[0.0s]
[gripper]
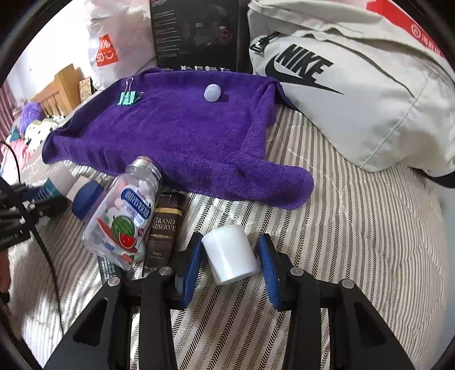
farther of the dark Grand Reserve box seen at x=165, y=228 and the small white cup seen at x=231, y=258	dark Grand Reserve box
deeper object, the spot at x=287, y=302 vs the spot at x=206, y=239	spot at x=206, y=239
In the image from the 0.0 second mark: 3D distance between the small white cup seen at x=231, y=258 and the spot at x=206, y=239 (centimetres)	2
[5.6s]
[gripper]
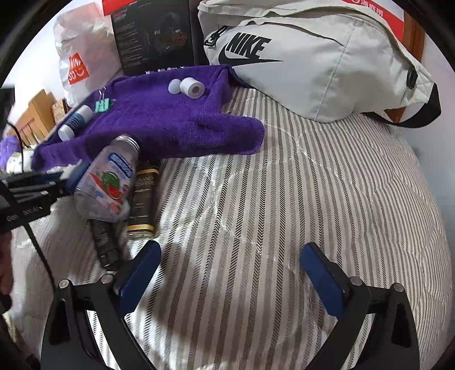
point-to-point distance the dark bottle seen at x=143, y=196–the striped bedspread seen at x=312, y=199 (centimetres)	14
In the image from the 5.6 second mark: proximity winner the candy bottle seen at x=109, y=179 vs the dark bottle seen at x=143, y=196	candy bottle
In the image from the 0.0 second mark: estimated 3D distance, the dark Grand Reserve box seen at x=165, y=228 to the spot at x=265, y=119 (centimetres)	13
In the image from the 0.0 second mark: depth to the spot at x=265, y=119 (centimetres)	15
